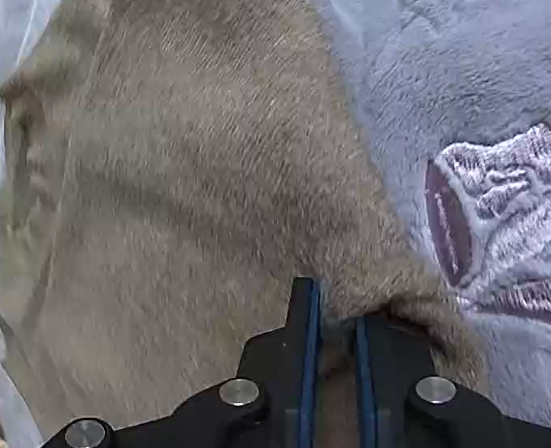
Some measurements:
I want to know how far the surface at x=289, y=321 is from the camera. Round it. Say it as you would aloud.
Ten centimetres.
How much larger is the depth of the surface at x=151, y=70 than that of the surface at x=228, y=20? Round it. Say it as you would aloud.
Three centimetres.
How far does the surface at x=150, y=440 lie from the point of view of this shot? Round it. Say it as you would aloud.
Eight centimetres.
